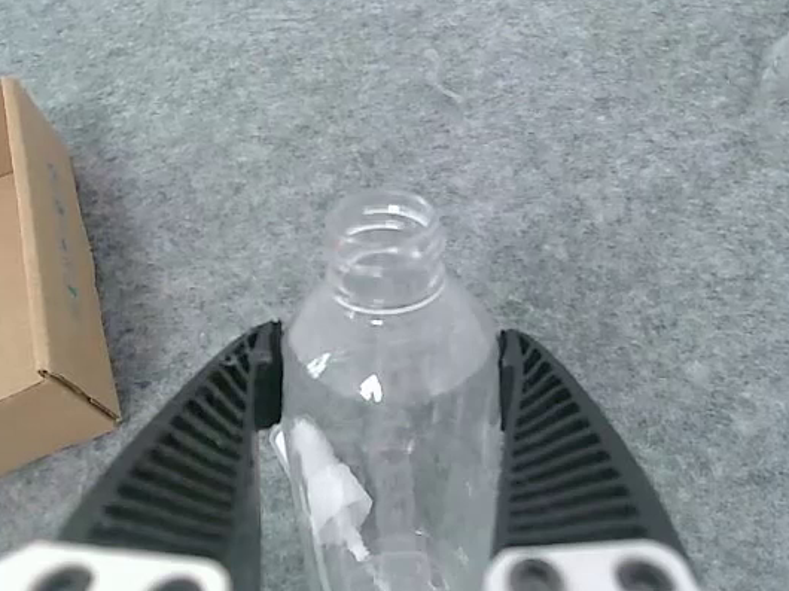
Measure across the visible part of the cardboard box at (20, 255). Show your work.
Actual size: about 17.5 cm
Edge pixels: (20, 87), (20, 465)
Size in the image = 465 - 87 = 378 px
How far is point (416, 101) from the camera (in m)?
0.394
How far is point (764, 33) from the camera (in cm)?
41.6
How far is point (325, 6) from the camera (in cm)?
45.0
